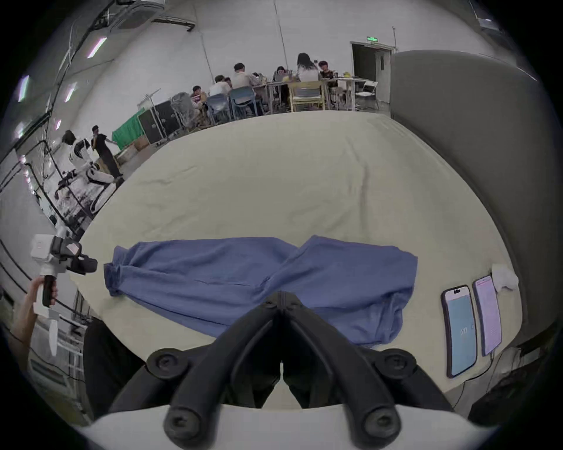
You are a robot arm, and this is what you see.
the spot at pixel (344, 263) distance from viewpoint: 25.0 cm
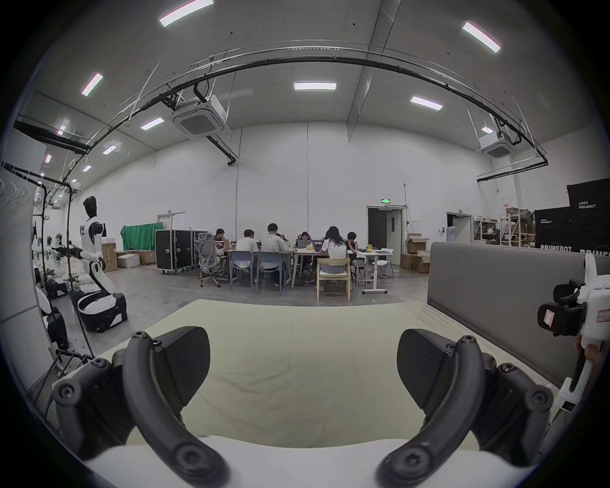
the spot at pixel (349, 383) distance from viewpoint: 54.3 cm
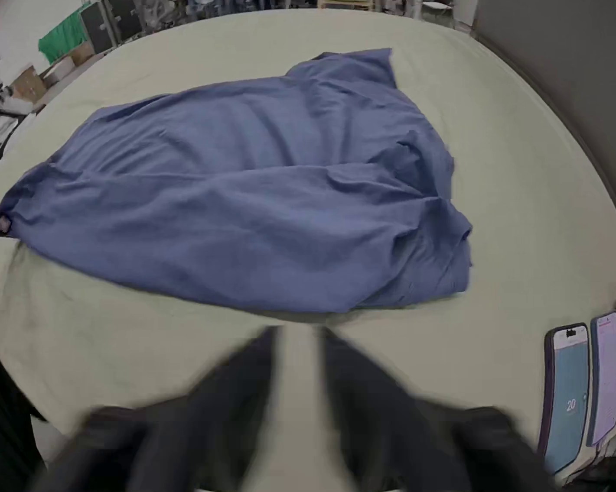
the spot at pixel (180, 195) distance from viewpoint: 22.2 cm
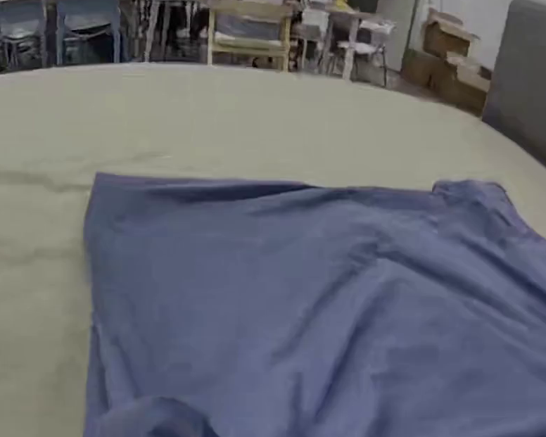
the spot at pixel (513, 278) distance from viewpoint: 39.0 cm
